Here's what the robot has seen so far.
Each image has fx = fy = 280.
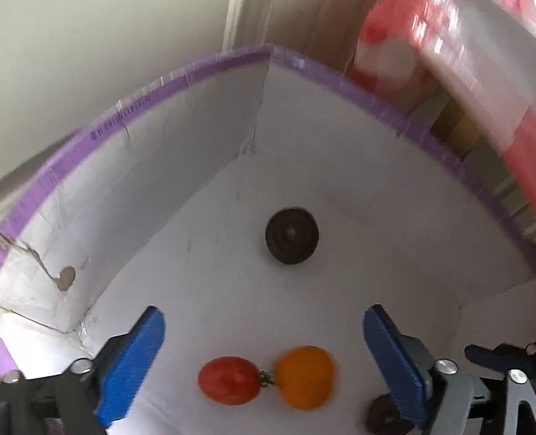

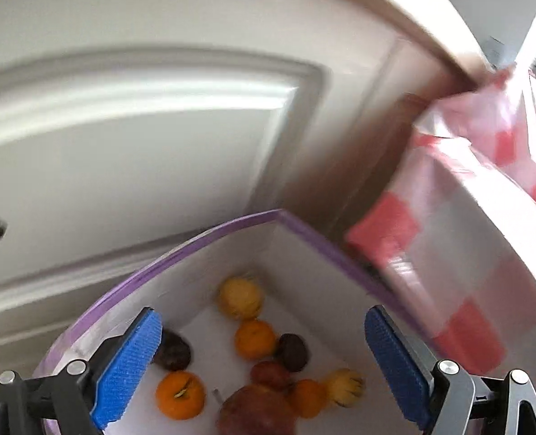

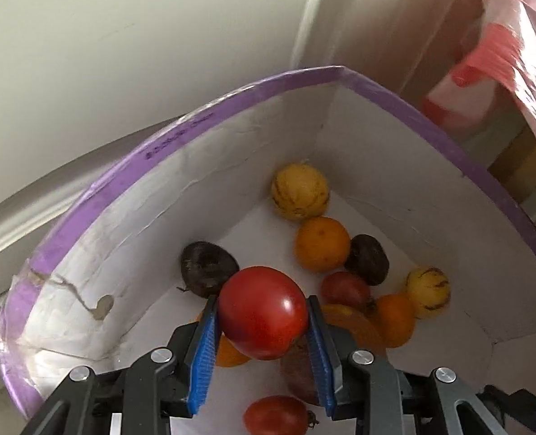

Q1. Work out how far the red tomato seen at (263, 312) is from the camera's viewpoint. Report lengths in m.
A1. 0.094

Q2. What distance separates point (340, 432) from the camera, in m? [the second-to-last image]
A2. 0.220

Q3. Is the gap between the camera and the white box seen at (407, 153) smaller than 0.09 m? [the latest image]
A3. no

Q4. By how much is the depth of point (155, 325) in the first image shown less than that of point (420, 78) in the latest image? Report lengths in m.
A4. 0.180

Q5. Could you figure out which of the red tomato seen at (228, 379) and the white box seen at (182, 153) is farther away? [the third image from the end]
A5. white box

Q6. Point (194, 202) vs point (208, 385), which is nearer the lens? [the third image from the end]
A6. point (208, 385)

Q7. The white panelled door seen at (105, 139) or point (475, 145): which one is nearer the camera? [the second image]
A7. white panelled door seen at (105, 139)

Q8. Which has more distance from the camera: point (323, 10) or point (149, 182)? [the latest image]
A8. point (323, 10)

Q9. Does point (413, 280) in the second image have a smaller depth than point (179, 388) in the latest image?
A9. no

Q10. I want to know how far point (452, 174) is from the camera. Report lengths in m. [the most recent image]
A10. 0.163

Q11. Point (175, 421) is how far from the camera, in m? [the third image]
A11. 0.141

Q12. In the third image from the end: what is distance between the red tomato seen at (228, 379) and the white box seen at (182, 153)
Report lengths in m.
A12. 0.160

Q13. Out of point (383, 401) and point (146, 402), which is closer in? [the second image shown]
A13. point (146, 402)

